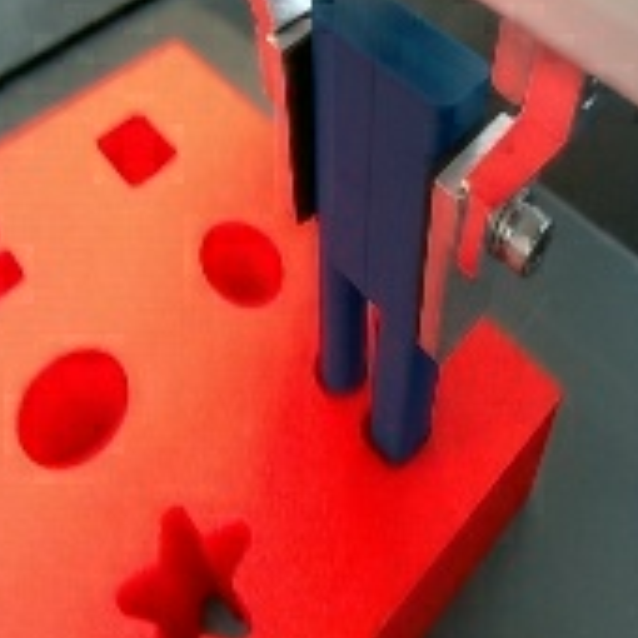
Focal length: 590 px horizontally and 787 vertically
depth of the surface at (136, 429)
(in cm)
18.8 cm.

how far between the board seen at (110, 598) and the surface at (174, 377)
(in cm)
5.7 cm.

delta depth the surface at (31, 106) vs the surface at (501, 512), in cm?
17.4 cm.

